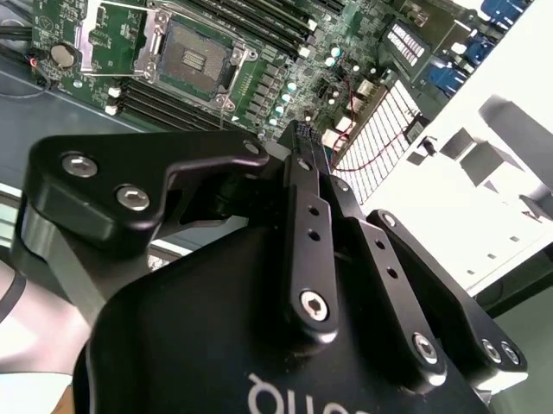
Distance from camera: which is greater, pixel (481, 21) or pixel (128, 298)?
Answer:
Pixel (481, 21)
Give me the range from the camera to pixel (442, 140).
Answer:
Approximately 19.4 cm
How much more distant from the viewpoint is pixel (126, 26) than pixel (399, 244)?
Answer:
Approximately 18.5 cm
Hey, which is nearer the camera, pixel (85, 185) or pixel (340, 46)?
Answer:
Pixel (85, 185)
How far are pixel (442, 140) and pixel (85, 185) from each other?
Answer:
Approximately 18.6 cm
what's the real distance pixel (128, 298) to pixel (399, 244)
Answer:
Approximately 9.0 cm
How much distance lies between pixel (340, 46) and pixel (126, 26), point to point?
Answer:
Approximately 19.2 cm
